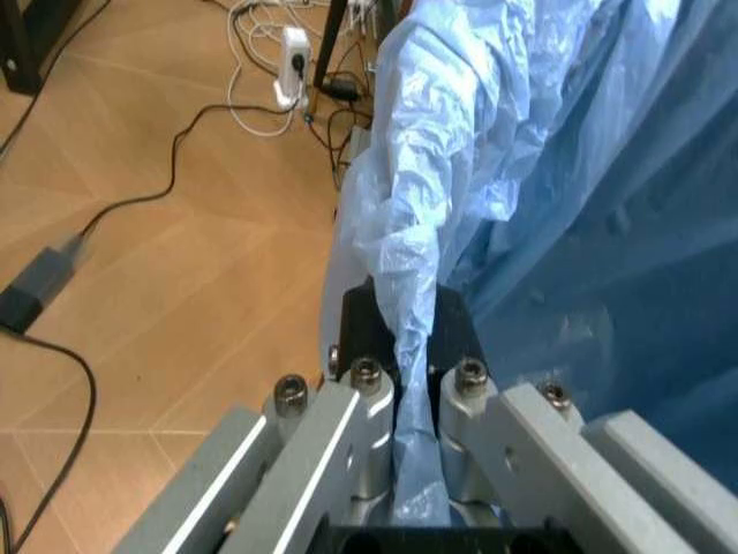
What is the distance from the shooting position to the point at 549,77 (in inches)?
5.43

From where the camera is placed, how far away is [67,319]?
68.9 centimetres

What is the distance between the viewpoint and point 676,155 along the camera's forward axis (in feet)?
0.53

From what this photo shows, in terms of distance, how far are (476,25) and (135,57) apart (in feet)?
4.16

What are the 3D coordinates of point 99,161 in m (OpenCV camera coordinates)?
(-0.637, -0.208, 0.874)

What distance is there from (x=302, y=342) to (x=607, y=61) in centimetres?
72.0

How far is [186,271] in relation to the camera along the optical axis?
0.80m

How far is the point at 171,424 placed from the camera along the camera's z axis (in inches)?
25.89

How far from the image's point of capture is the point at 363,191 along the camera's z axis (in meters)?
0.12

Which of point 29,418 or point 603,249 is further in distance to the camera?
point 29,418

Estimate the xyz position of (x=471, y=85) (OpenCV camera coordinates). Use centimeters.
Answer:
(3.3, -4.6, 11.9)

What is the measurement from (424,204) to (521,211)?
0.09 metres

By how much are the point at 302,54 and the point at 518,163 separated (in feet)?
3.49

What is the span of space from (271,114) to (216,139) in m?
0.19

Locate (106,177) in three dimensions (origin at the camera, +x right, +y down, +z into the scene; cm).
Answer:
(-60.9, -17.6, 85.9)

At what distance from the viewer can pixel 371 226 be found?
4.24 inches

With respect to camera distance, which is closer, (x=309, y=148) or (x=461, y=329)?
(x=461, y=329)

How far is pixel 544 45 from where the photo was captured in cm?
13.4

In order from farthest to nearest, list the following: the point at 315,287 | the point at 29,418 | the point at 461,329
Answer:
1. the point at 315,287
2. the point at 29,418
3. the point at 461,329

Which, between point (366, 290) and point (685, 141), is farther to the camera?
point (685, 141)

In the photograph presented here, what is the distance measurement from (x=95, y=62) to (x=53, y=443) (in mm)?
814

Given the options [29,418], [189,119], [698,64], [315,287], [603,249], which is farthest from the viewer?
[189,119]

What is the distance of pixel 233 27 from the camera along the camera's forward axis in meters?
1.29
